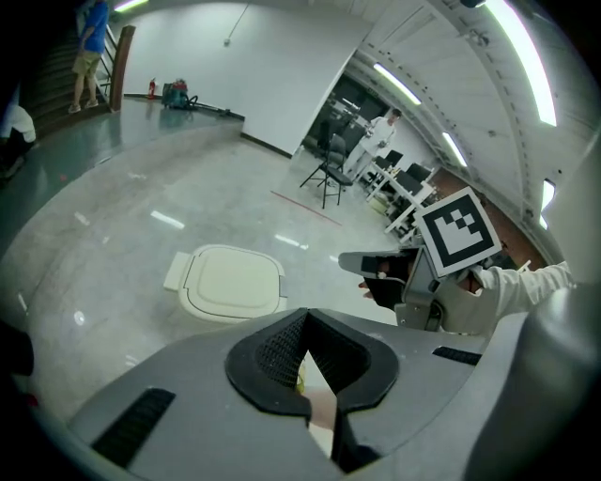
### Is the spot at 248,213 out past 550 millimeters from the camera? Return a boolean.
True

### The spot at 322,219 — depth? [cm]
Somewhere near 151.2 centimeters.

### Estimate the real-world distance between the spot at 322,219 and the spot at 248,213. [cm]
Around 78.5 centimeters, point to point.

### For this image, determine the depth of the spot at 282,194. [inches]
Estimated at 56.9 inches.

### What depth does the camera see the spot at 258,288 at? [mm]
The depth is 344 millimeters.

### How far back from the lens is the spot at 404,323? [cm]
I'd estimate 12.9 centimeters.

